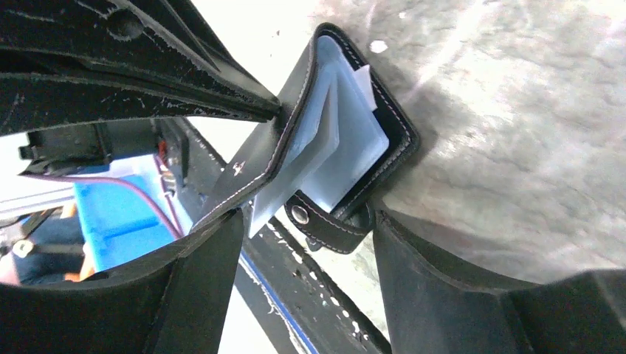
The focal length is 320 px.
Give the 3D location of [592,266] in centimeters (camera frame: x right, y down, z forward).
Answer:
(7.8, 2.6, 9.1)

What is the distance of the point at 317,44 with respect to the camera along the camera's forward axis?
0.14 metres

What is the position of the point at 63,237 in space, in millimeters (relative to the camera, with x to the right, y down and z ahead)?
(-1010, 247, 1255)

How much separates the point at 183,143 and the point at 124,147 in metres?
0.09

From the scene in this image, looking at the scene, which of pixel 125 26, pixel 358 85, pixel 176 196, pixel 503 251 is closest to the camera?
pixel 125 26

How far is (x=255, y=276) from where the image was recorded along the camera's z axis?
281 millimetres

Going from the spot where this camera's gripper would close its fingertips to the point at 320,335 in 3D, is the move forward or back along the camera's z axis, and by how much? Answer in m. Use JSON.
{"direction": "forward", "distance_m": 0.071}

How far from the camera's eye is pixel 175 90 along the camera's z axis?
10.7 cm

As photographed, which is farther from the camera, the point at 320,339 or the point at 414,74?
the point at 320,339

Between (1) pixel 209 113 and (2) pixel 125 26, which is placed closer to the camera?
(2) pixel 125 26

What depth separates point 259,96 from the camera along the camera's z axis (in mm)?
134

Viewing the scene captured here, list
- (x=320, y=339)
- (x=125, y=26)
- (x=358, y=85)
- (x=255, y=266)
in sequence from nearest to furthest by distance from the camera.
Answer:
(x=125, y=26), (x=358, y=85), (x=320, y=339), (x=255, y=266)

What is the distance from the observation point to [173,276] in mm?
80

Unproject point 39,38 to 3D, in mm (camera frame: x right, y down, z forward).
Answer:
(-60, -30, 69)

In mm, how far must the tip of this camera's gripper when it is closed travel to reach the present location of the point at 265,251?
127

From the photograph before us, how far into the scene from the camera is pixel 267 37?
0.638ft

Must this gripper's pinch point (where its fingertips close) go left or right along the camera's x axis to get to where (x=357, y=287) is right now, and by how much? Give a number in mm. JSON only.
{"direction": "right", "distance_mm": 27}

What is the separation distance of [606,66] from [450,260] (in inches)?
2.47

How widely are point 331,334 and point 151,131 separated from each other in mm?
335

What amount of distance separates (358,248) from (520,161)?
0.09 metres

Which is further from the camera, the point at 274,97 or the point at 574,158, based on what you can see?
the point at 274,97

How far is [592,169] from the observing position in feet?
0.28

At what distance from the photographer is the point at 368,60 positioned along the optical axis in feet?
0.45

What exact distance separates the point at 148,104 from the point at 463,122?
107 mm

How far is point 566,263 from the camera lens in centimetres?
9.6

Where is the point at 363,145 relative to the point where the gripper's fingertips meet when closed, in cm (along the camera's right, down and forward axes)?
(2.4, -3.1, -1.8)

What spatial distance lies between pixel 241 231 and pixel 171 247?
48 mm
